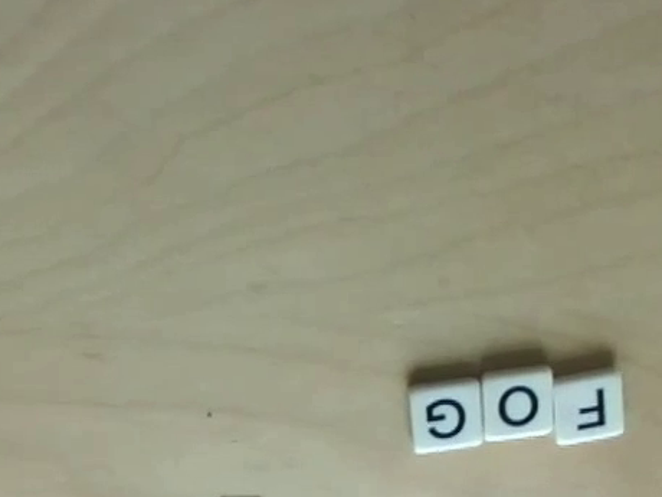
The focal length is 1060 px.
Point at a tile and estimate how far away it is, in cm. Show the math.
Location: (593, 419)
Edges: (555, 410), (624, 404)
Apparent size = √((624 − 555)² + (410 − 404)²) = 69 px
True size ≈ 1.8 cm
Distance = focal length × true size ÷ apparent size = 1060 × 1.8 ÷ 69 = 27.7 cm
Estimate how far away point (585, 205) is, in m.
0.261
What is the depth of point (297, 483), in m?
0.283
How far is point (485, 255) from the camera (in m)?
0.263
